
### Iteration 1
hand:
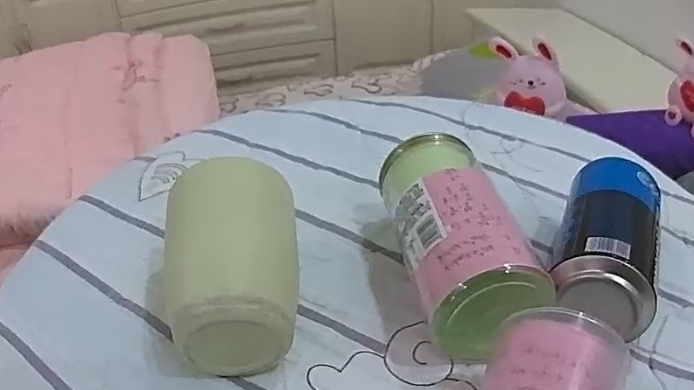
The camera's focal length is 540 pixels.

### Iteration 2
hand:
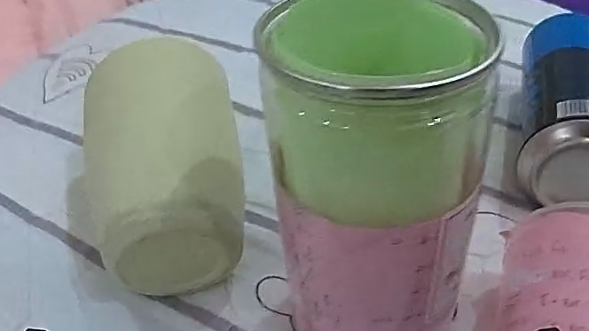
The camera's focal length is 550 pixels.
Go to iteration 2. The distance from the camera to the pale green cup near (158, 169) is 21.5 cm.
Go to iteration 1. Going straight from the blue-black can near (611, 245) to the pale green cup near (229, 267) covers 19.2 cm.
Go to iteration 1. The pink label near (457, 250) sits 25.5 cm from the camera.
